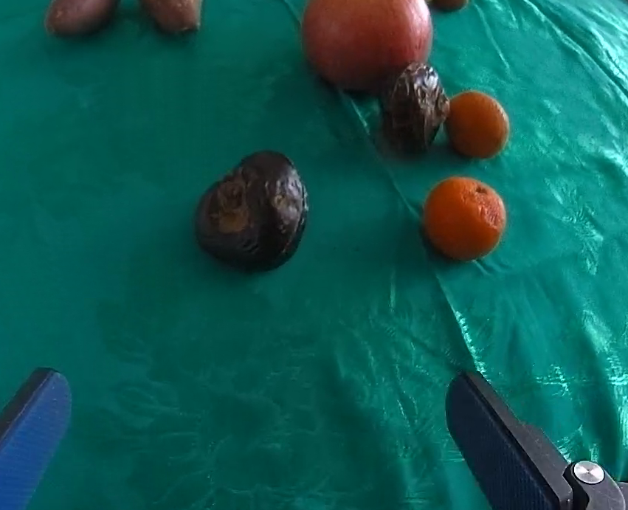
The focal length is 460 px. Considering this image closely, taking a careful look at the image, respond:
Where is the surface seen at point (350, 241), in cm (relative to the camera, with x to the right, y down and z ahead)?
(1.4, -0.5, 17.6)

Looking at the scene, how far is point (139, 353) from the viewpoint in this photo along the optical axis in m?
0.143

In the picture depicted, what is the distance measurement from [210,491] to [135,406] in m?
0.037

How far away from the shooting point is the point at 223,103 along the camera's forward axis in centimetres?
21.3

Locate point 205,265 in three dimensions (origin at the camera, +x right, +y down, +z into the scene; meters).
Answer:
(-0.040, 0.004, 0.164)

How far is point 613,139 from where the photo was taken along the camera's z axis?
24.1 cm

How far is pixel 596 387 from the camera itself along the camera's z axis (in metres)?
0.152

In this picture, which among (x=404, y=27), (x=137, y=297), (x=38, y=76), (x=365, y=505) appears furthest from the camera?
(x=38, y=76)

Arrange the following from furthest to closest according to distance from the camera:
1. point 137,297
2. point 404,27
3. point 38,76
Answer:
point 38,76
point 404,27
point 137,297

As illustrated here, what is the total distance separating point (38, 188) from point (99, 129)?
0.141 feet

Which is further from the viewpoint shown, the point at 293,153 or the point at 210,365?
the point at 293,153

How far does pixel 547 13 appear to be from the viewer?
335 millimetres

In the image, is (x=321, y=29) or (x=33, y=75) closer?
(x=321, y=29)

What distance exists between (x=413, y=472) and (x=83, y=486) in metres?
0.104

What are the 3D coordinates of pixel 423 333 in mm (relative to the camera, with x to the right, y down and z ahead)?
(39, 28, 158)

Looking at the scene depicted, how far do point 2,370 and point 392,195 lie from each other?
0.169 meters

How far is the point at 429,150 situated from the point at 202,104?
11.2 cm

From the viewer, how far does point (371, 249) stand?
0.175 meters

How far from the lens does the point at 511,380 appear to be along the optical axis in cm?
15.1

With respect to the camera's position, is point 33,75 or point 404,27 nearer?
point 404,27

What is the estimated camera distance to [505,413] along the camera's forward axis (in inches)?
3.63

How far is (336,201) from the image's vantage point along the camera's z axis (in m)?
0.186

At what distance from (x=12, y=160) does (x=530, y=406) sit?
0.814ft
